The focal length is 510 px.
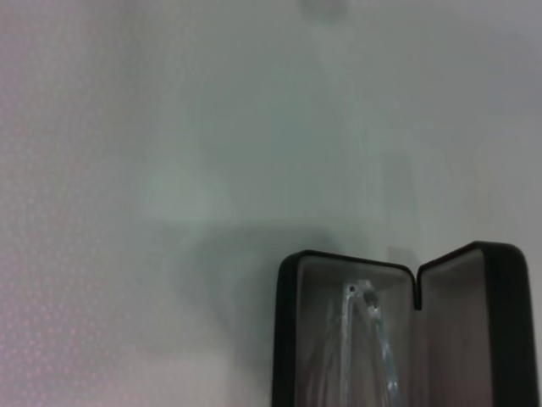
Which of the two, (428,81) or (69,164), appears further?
(428,81)

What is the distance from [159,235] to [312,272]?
62 mm

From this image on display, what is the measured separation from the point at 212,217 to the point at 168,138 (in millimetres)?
35

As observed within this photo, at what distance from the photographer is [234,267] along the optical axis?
201 mm

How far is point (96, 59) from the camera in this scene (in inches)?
7.73

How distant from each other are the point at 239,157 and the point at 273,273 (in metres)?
0.050

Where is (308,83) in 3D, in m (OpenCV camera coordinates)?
(0.015, -0.055, 0.235)

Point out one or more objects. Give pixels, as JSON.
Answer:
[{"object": "black glasses case", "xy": [495, 326]}, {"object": "clear glasses", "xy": [366, 340]}]

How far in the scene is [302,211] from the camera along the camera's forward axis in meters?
0.219

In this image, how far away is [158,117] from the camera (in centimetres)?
20.2

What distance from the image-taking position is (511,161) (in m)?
0.281

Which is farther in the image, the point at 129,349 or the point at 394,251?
the point at 394,251

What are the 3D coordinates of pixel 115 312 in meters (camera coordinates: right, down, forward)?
(-0.056, 0.038, 0.180)

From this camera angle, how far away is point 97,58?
7.74 inches

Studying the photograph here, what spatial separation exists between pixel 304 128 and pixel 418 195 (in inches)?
2.60

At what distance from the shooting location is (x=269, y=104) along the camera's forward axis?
0.735 ft

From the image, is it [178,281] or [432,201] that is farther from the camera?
[432,201]

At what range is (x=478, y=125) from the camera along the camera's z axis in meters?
0.276
